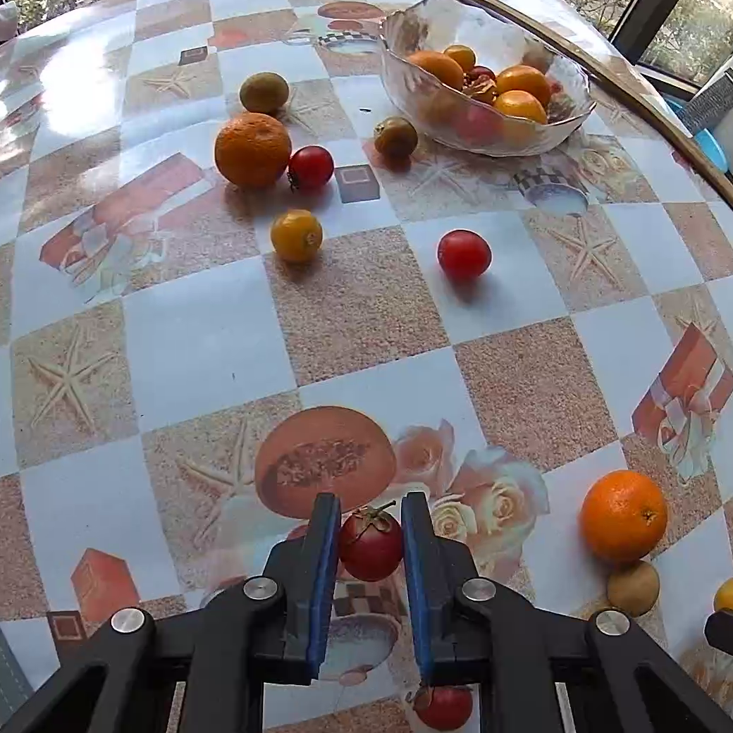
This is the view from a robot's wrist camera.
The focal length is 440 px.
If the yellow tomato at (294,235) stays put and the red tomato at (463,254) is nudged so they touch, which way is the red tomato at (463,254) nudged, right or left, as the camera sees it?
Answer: left
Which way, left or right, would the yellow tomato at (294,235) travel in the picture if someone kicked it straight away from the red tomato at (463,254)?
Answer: left
